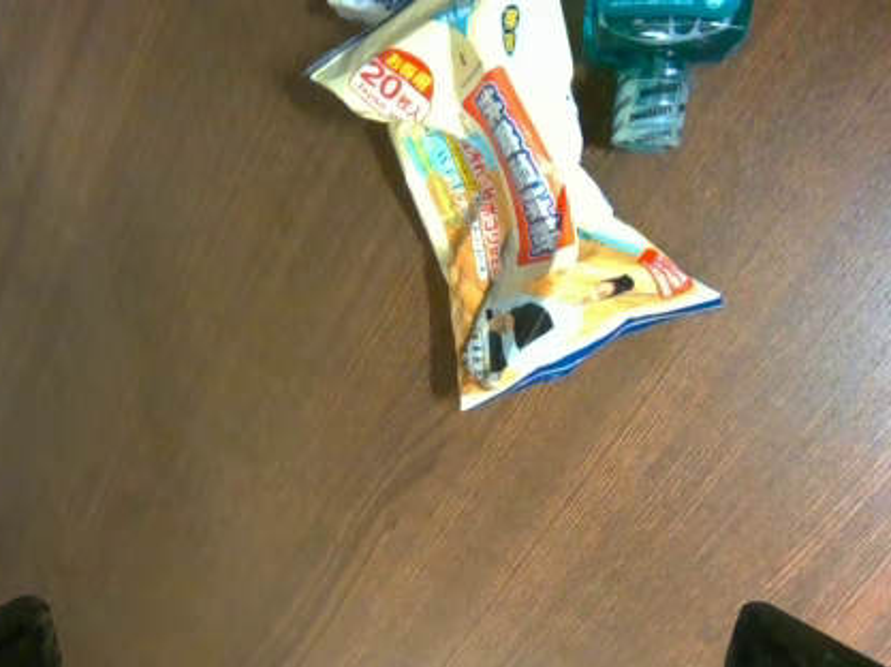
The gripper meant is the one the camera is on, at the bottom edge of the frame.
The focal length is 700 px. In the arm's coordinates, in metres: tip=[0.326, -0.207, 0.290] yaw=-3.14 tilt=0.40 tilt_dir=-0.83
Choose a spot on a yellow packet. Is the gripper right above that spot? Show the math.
Yellow packet: pixel (454, 73)
Going straight down, the gripper lands at: (536, 387)
Error right in the picture ≈ -0.039 m
Error up in the picture ≈ 0.142 m
Picture right, in the arm's axes = (cos(yaw), sin(yaw)) = (cos(-3.14), sin(-3.14)) = (-1.000, -0.002)
Picture up, in the arm's axes = (-sin(yaw), cos(yaw)) = (0.002, -1.000)
Move = error right * picture right + error up * picture up = -0.039 * (-1.000, -0.002) + 0.142 * (0.002, -1.000) = (0.039, -0.142) m
Target = tip + move = (0.326, -0.207) + (0.039, -0.142) = (0.365, -0.349) m
Length of the move = sqrt(0.039^2 + (-0.142)^2) = 0.147 m
Lined up (within 0.02 m)? 0.147 >= 0.02, so no
